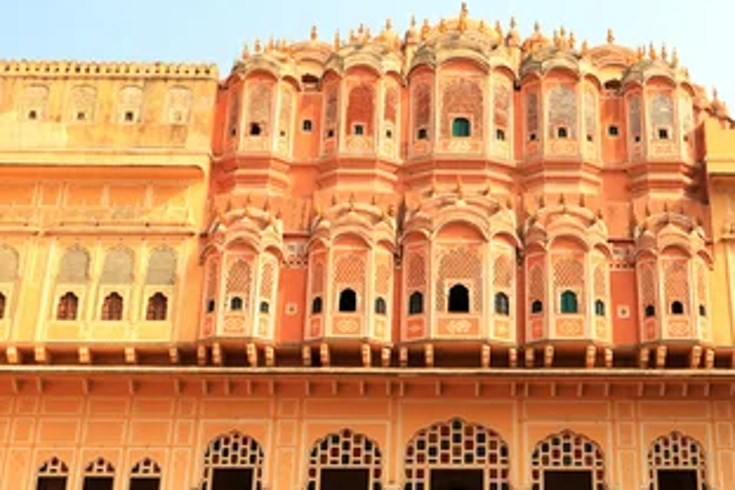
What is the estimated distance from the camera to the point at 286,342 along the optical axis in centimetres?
2044

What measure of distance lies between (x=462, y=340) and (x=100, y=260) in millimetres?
6548

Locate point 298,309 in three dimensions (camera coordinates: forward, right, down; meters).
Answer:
(20.96, -1.18, 1.12)

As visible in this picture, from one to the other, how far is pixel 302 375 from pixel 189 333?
2.17 metres

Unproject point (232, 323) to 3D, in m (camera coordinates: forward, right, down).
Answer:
(20.33, -2.23, 1.31)

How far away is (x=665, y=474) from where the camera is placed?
1984 cm

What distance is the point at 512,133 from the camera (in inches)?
883

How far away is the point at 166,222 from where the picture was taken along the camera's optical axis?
71.1ft

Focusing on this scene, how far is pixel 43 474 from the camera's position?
2060 cm

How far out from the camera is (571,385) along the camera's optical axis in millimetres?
20070

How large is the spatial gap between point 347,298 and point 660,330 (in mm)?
5348

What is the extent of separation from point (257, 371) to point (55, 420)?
3648 millimetres

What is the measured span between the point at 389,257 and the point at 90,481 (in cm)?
617

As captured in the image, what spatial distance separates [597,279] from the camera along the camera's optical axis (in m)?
20.4

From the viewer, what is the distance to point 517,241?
20.9 m

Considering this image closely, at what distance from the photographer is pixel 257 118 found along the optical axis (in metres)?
22.4

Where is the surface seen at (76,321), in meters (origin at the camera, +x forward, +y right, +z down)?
(21.00, -4.90, 1.29)

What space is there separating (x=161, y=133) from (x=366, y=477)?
7354 millimetres
